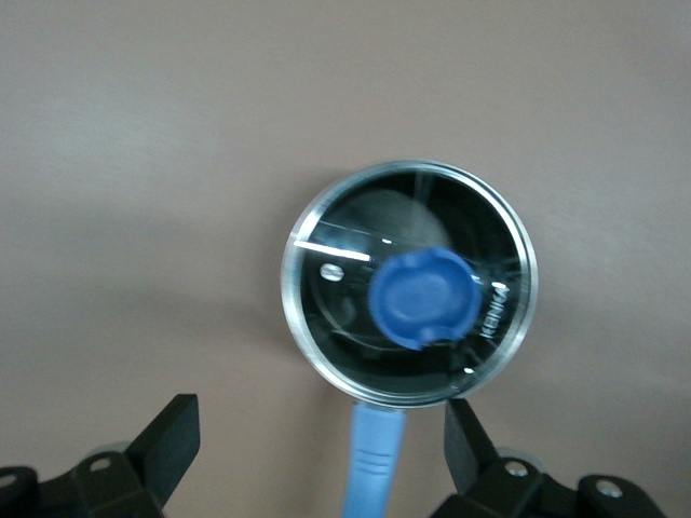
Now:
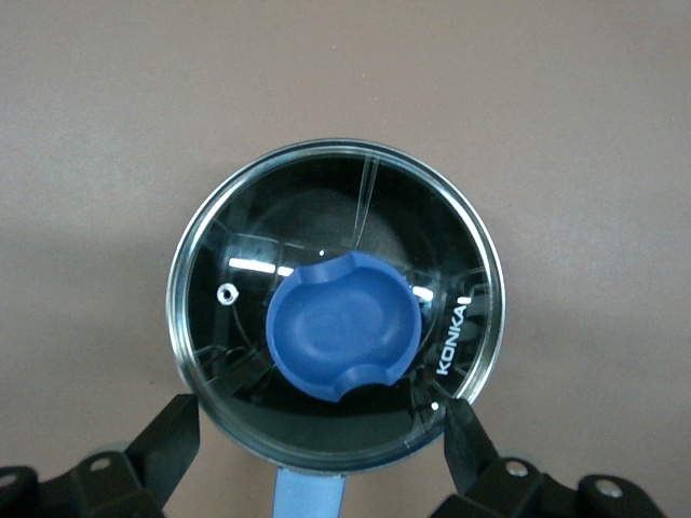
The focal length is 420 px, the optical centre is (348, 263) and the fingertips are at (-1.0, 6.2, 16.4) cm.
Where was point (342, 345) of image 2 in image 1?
[421, 311]
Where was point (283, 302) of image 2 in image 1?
[384, 281]
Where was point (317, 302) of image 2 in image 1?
[407, 281]
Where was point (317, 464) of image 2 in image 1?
[386, 400]
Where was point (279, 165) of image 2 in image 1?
[369, 177]
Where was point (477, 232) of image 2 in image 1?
[517, 233]
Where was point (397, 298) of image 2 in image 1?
[463, 281]
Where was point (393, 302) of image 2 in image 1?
[460, 284]
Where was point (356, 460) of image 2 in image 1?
[415, 398]
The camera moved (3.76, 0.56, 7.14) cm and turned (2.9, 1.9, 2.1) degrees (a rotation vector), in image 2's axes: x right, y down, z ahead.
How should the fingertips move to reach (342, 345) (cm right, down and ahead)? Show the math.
Same point in image 1: (421, 311)
Lens distortion: small
With the camera's turn undone = (421, 311) rotated by (-2.9, -1.9, -2.1) degrees = (409, 330)
Parallax in x = 409 - 342 = 67 px
Pixels from centre = 409 - 348 = 61 px
Depth = (focal length × move right - pixels from centre × move ahead) / parallax = (420 × 3.76 - 61 × 7.14) / 67 = (1579.2 - 435.54) / 67 = 1143.66 / 67 = 17.1 cm
Right of the camera = (x - centre x) × depth / focal length = (342 - 348) × 17.1 / 420 = -0.2 cm
Down from the camera = (y - centre y) × depth / focal length = (345 - 263) × 17.1 / 420 = 3.3 cm
Offset = (right, down, depth) - fingertips = (-0.2, 3.3, 17.1) - (-1.0, 6.2, 16.4) = (0.8, -2.9, 0.7) cm
Is that point where the fingertips would close? no
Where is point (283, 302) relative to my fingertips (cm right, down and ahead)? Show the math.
Same point in image 1: (384, 281)
Lens distortion: small
With the camera's turn undone = (384, 281) rotated by (-2.9, -1.9, -2.1) degrees = (371, 301)
Parallax in x = 371 - 283 = 88 px
Pixels from centre = 371 - 348 = 23 px
Depth = (focal length × move right - pixels from centre × move ahead) / parallax = (420 × 3.76 - 23 × 7.14) / 88 = (1579.2 - 164.22) / 88 = 1414.98 / 88 = 16.1 cm
Right of the camera = (x - centre x) × depth / focal length = (283 - 348) × 16.1 / 420 = -2.5 cm
Down from the camera = (y - centre y) × depth / focal length = (302 - 263) × 16.1 / 420 = 1.5 cm
Offset = (right, down, depth) - fingertips = (-2.5, 1.5, 16.1) - (-1.0, 6.2, 16.4) = (-1.5, -4.7, -0.3) cm
Is that point where the fingertips would close? no
